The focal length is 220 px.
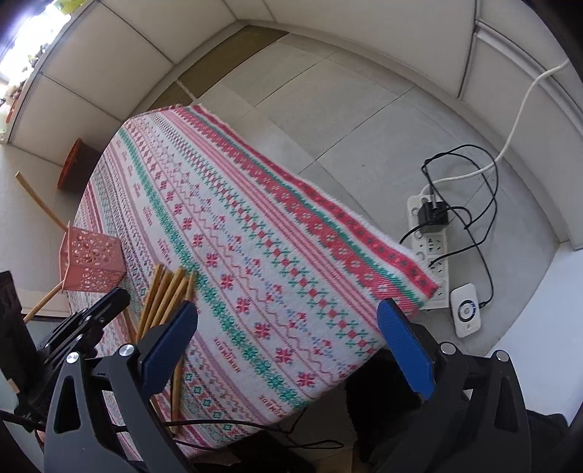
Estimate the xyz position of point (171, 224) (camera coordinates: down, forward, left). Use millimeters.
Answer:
(-20, 246, 141)

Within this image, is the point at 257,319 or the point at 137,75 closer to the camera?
the point at 257,319

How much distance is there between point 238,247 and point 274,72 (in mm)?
698

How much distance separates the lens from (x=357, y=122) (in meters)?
0.464

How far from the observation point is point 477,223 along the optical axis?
1.081 ft

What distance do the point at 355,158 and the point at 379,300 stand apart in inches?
15.05

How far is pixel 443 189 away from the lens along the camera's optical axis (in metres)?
0.369

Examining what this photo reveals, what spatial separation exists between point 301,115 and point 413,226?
1.291ft

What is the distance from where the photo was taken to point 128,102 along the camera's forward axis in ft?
2.502

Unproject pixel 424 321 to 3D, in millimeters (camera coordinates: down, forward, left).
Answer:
(151, 344, -255)

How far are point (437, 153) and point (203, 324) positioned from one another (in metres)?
0.529

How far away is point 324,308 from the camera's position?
0.165 metres

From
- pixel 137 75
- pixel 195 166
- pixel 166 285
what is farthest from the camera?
pixel 137 75

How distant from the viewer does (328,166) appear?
0.469 m

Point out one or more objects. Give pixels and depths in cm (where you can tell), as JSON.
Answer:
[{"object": "pink basket", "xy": [91, 262]}, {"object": "table", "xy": [292, 204], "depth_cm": 20.0}]

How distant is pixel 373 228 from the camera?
0.187m

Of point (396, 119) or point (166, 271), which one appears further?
point (396, 119)

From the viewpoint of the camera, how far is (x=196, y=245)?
0.733 ft
